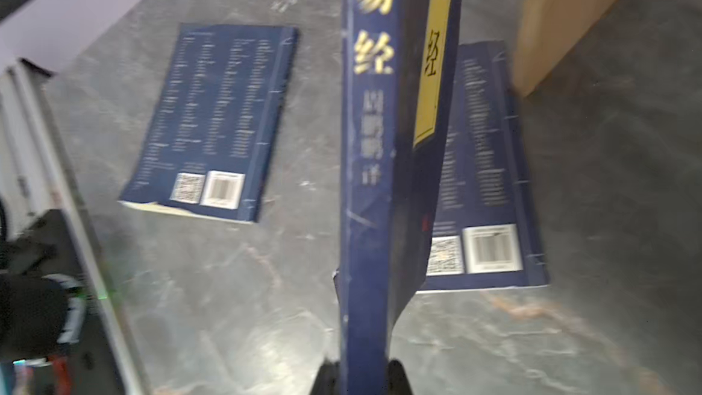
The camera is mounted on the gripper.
Compute the real length of the navy book at pixel <202, 164>. Give it in inches. Answer in JSON. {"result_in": 7.4}
